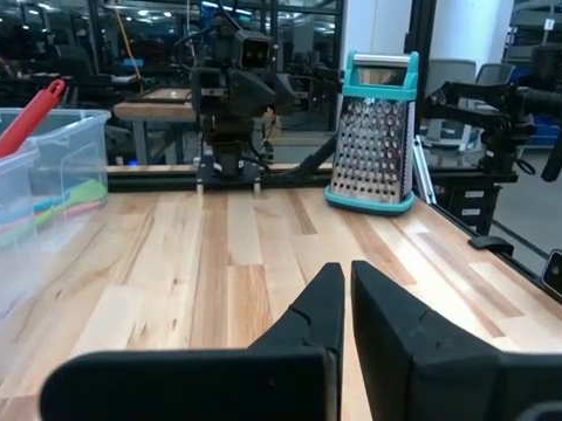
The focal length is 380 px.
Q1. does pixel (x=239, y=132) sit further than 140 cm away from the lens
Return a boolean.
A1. false

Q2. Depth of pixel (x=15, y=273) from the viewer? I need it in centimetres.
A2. roughly 41.5 cm

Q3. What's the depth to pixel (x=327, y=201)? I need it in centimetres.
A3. roughly 70.8 cm

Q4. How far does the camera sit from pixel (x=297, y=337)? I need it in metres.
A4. roughly 0.064 m

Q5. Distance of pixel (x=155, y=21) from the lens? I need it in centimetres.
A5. roughly 410.1 cm

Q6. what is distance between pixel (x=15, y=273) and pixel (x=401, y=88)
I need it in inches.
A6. roughly 21.3 in

